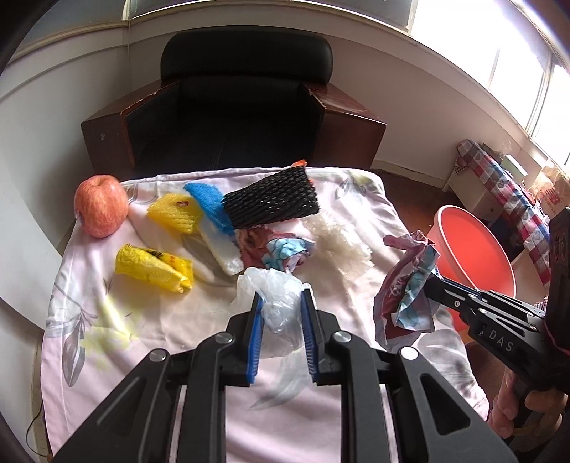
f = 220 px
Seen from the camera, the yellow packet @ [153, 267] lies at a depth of 7 inches.
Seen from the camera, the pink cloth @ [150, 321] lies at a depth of 7 inches.
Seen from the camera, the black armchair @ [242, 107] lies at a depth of 31 inches.
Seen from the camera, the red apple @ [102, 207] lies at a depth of 8 inches.
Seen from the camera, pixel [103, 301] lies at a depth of 7 inches.
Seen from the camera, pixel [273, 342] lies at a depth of 4 inches.
